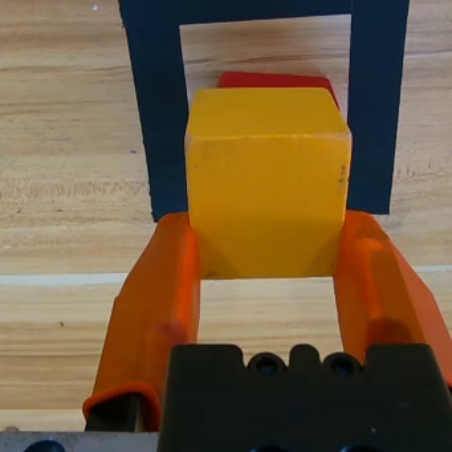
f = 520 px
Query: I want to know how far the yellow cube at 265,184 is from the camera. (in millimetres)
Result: 128
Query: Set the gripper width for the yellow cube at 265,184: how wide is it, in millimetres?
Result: 39
